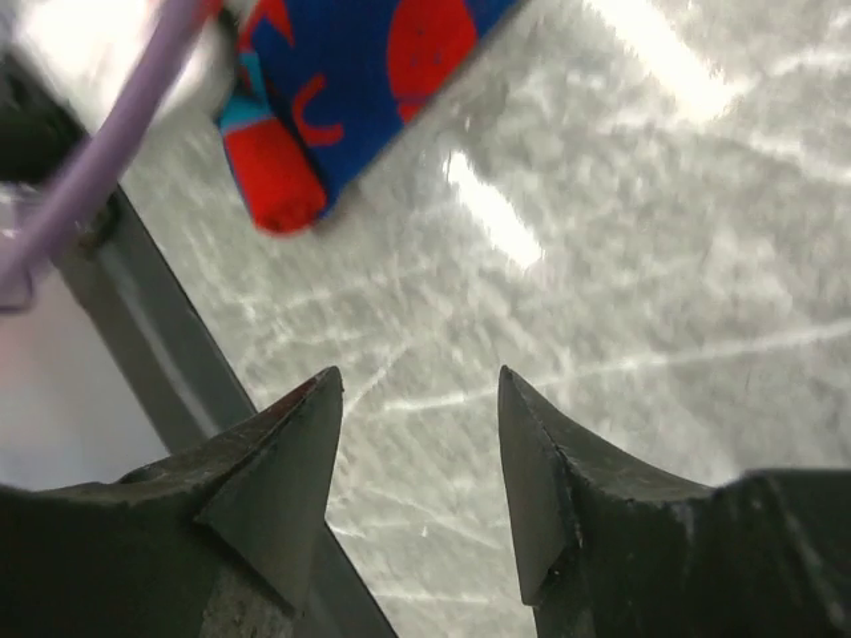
Query: Can you confirm the red-and-blue towel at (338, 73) lies to the right of the end effector?
[A] No [B] Yes
Result: [A] No
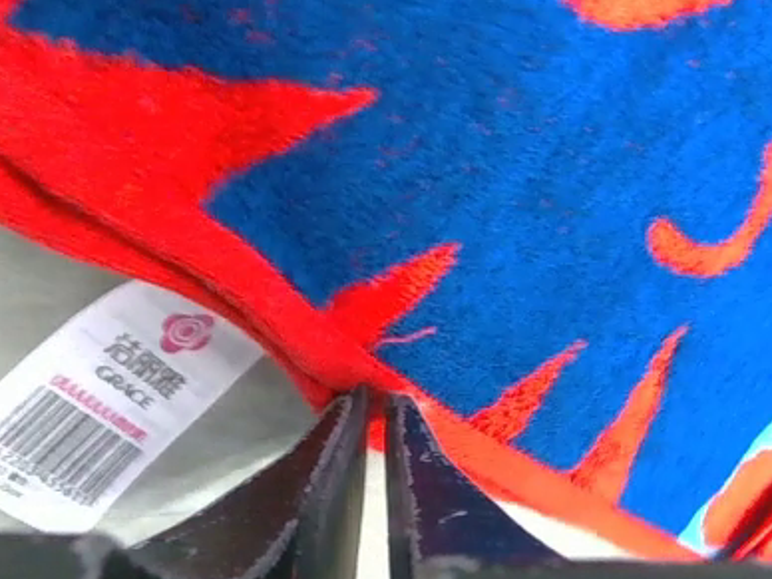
Query: Can you confirm the towel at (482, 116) lies to the right of the end effector?
[A] Yes [B] No
Result: [A] Yes
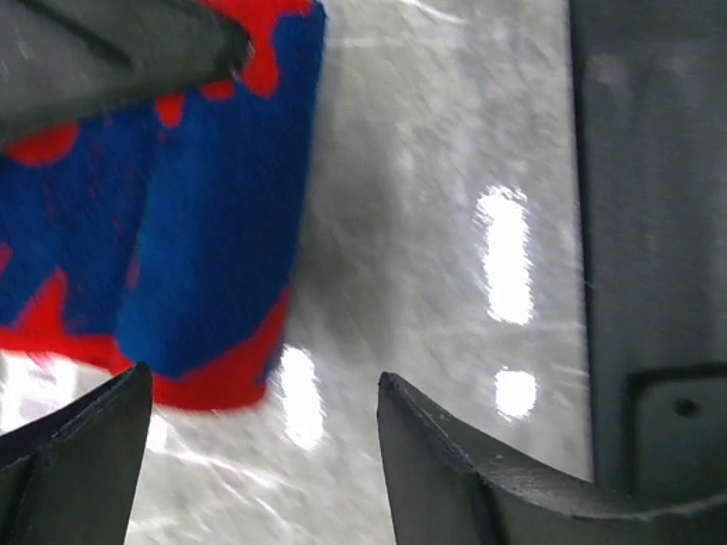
Query: Can you confirm the white barcode label at (39, 383) lies to the right of the end effector?
[A] No [B] Yes
Result: [A] No
